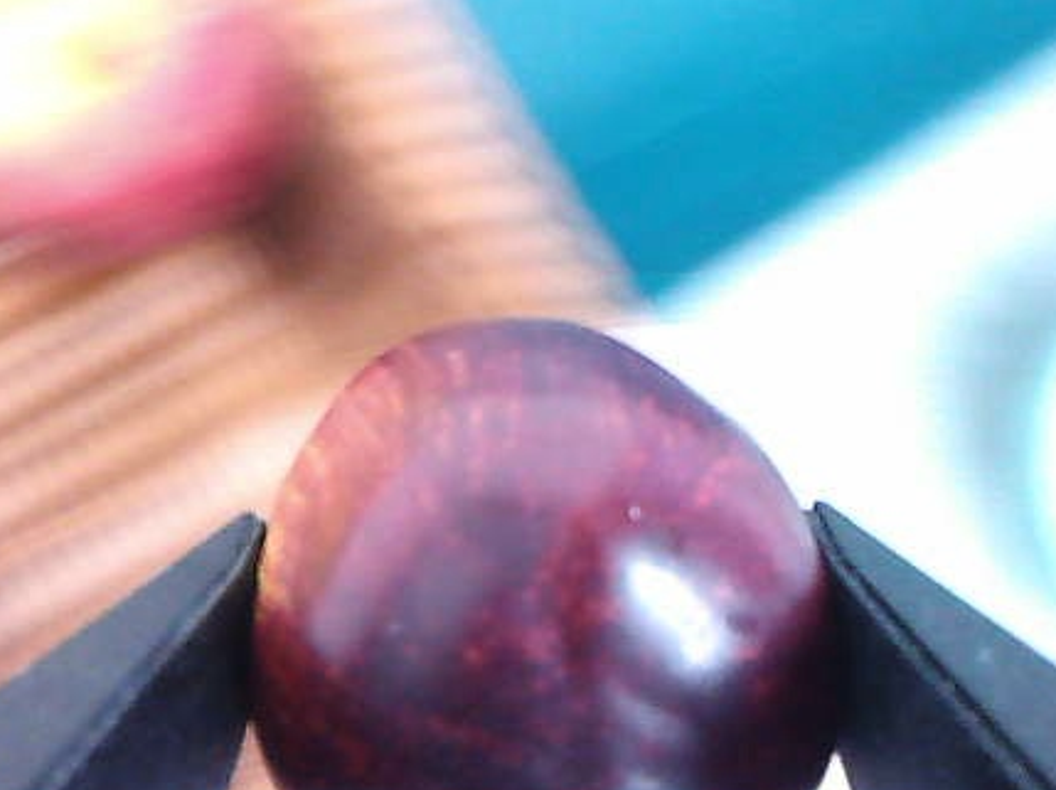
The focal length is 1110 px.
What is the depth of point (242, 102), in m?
0.221
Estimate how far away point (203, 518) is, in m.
0.258
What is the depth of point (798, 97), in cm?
30.7
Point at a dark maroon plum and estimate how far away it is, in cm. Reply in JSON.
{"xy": [547, 626], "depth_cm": 9.7}
